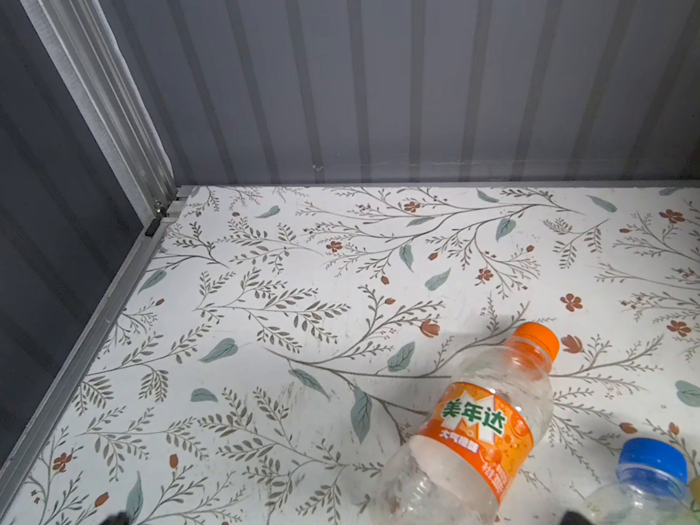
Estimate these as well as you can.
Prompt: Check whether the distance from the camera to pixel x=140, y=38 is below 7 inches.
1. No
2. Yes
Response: 1

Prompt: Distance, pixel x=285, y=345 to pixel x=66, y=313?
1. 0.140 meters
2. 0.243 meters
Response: 2

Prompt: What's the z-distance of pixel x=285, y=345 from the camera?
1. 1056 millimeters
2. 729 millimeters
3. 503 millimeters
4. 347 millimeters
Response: 4

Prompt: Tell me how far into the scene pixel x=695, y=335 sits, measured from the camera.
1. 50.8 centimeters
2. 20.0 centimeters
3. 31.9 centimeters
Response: 3

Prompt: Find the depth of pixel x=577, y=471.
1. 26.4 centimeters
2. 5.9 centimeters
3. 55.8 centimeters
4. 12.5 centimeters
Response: 1

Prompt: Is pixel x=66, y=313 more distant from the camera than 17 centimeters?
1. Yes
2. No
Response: 1

